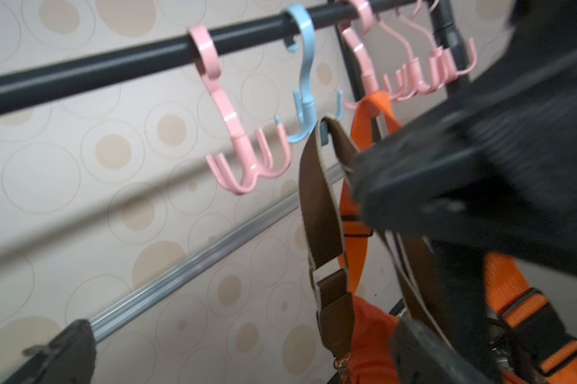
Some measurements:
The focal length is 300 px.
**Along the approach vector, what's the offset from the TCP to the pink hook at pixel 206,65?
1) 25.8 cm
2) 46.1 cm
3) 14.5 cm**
3)

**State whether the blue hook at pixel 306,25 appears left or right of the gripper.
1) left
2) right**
2)

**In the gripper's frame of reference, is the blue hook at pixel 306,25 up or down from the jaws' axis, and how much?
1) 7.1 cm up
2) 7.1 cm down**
1)

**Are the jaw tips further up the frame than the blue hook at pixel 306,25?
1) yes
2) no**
2)

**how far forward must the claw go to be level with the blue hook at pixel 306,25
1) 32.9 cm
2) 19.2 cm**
2)

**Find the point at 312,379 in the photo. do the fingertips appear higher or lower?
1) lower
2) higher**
2)

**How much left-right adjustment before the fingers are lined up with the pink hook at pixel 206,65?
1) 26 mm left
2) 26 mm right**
1)

